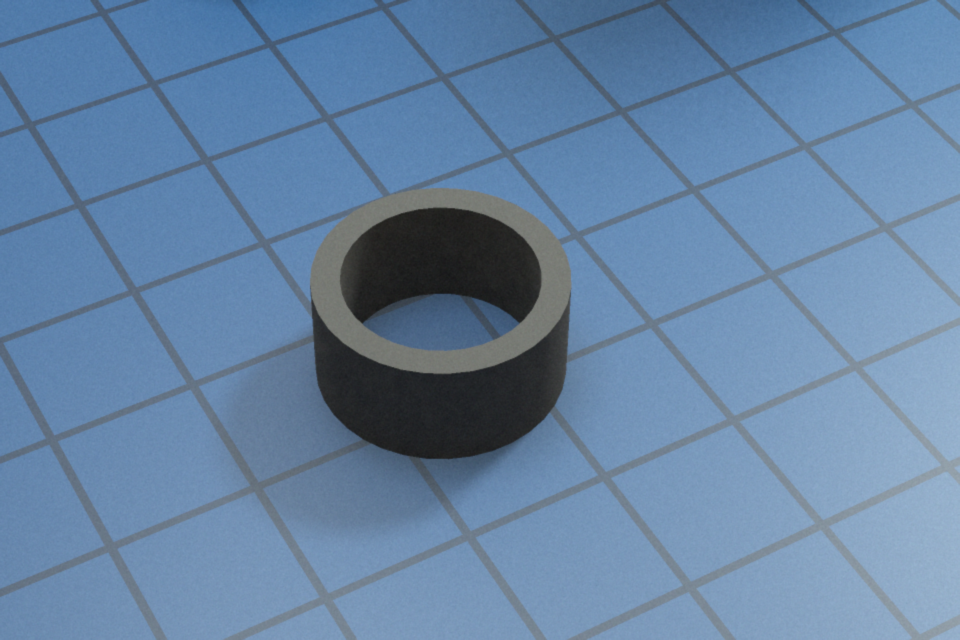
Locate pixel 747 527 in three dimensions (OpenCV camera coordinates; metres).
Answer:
(0.098, 0.076, 0.776)

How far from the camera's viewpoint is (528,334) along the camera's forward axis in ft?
2.547

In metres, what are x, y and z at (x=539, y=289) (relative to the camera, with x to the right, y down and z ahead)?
(0.023, -0.012, 0.808)

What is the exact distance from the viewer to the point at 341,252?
2.640 feet

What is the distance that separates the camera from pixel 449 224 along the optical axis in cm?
82.9

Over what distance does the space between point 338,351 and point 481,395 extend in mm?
55

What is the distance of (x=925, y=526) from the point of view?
0.778 meters

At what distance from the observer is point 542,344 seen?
2.550 feet

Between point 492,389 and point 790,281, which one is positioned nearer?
point 492,389

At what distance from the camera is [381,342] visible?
30.42 inches

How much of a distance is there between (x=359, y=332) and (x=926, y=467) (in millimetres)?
219

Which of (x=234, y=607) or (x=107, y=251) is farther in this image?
(x=107, y=251)

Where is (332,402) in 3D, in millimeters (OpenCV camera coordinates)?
(-56, 31, 807)

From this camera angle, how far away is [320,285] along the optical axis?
0.792 meters

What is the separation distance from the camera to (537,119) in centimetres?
93.2

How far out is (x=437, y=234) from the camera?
83.3cm

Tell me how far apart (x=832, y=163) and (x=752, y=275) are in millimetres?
80

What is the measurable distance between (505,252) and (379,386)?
8.6 cm

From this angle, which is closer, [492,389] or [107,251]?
[492,389]

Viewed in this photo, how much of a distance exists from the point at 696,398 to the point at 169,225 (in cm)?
23.3

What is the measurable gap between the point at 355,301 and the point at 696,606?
18.4 centimetres
